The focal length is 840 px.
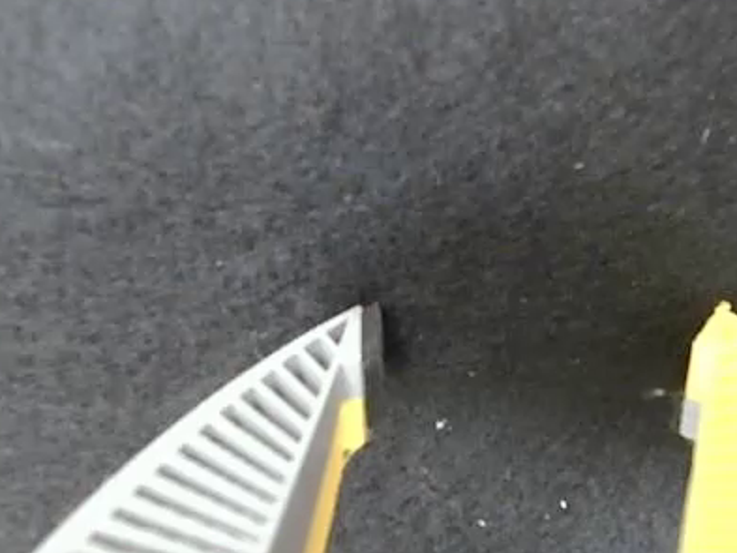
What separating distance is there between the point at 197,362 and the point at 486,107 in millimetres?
55

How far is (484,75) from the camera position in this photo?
0.093m

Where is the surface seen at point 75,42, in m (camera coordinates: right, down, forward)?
(-0.033, -0.027, 0.098)

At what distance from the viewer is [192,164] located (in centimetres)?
10.4

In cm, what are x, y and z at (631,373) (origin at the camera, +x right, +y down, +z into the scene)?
(3.5, 1.3, 11.3)

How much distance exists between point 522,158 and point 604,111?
0.011m

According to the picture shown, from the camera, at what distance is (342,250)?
10.8cm

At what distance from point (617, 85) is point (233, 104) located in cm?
4.4

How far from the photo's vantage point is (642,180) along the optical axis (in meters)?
0.098

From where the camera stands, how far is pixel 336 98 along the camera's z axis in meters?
0.097

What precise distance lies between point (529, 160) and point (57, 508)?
0.306ft

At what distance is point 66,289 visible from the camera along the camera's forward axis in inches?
4.61

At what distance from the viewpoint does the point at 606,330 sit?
0.360ft

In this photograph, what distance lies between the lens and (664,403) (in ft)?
0.376

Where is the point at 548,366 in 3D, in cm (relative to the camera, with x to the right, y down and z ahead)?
(2.4, 1.2, 11.4)

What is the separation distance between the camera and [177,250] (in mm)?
112

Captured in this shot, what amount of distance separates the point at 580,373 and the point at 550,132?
36 mm

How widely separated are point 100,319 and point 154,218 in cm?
1.9
